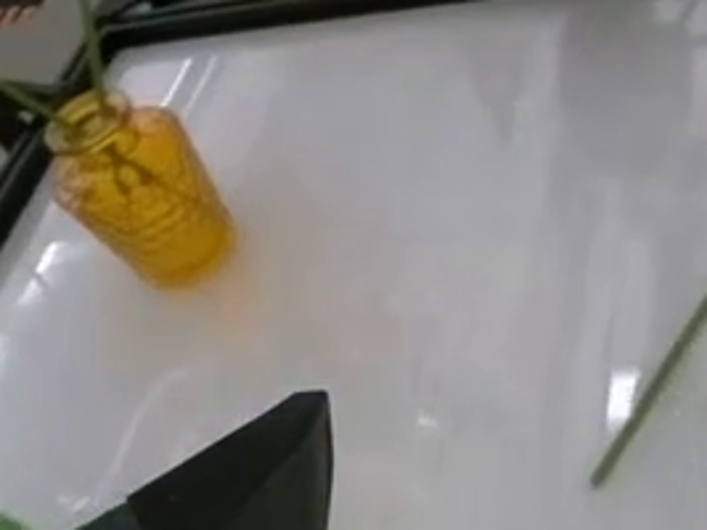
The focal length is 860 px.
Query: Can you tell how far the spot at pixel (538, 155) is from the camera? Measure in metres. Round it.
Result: 0.46 m
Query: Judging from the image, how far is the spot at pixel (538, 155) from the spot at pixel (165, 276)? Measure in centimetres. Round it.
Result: 22 cm
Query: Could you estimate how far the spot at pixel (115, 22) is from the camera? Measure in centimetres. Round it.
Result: 68 cm
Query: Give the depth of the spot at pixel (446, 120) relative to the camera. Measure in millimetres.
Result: 505 mm
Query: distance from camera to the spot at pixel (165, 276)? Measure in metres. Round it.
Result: 0.49 m
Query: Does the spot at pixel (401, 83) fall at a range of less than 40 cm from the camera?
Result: no
